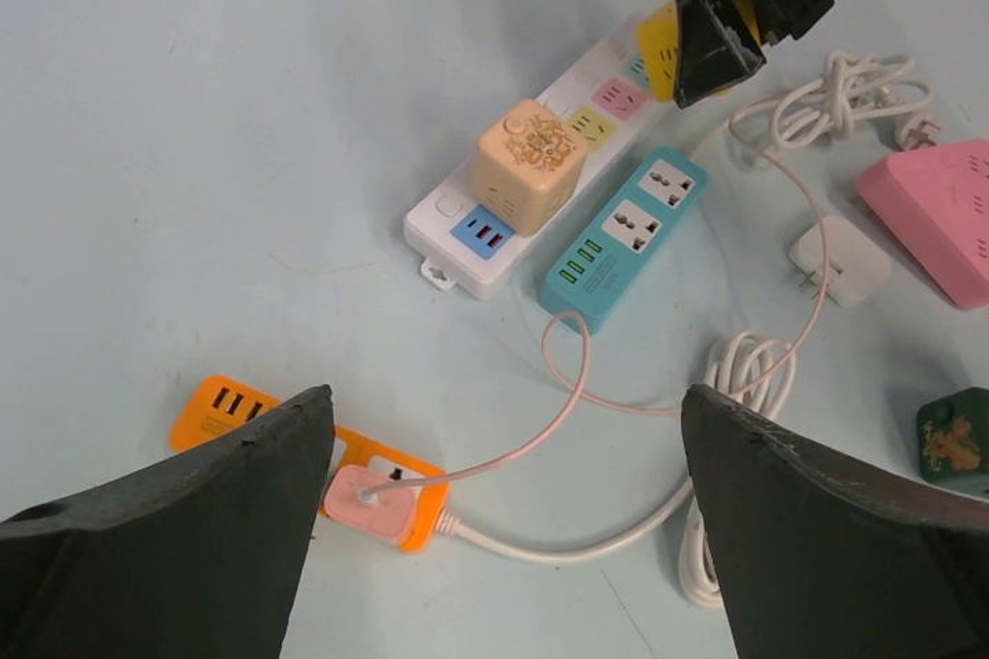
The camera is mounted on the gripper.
If the gripper needs to retreat from the white power strip @ (600,96), does it go right or left from the camera's viewpoint?
left

A scan reads the image's pixels row by row starting from the bottom. Which does it reach first, the teal power strip @ (596,271) or the white power strip @ (600,96)?
the teal power strip

